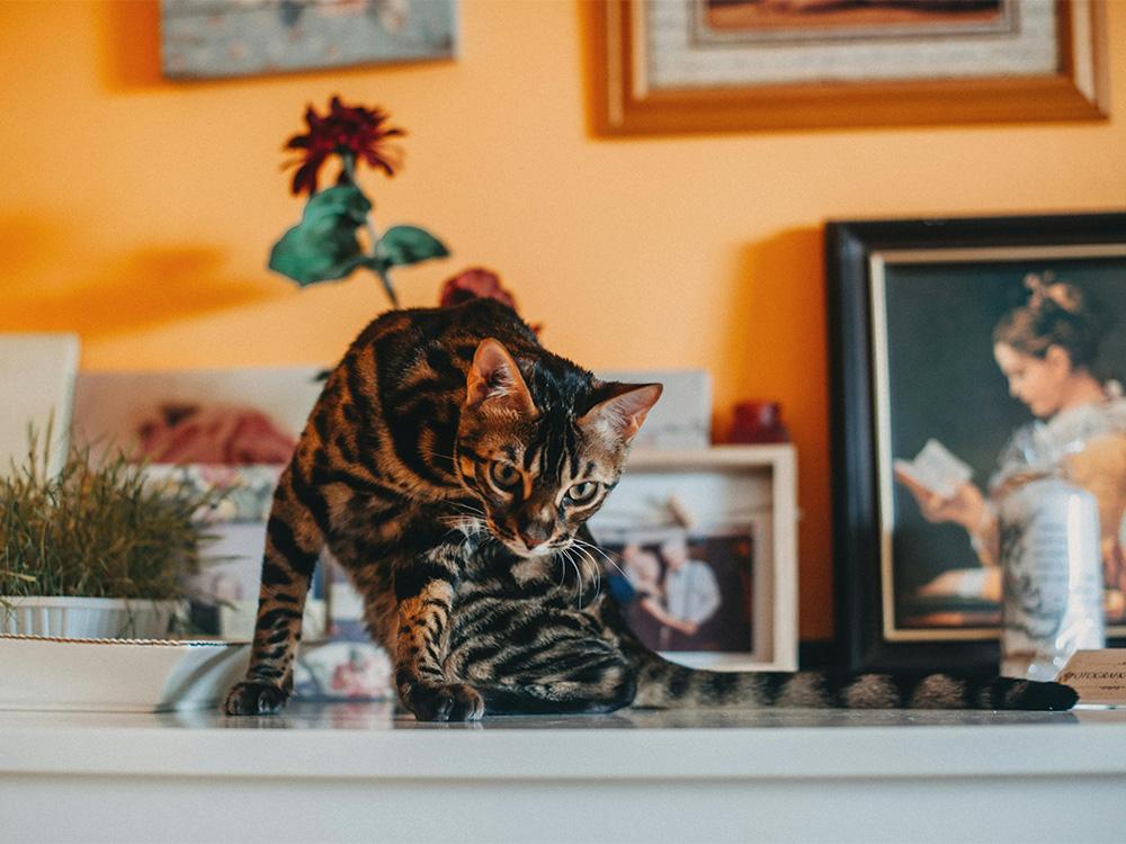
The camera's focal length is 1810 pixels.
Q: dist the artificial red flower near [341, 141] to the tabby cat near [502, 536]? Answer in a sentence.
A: The distance is about 0.42 metres.
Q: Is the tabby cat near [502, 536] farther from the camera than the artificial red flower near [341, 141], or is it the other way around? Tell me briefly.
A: The artificial red flower, by depth.
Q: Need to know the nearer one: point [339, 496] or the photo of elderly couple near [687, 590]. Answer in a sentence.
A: That would be point [339, 496].
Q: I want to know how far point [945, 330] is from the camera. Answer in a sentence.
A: The depth is 1.43 metres.
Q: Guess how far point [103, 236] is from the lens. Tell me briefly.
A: 1.52 metres or so.
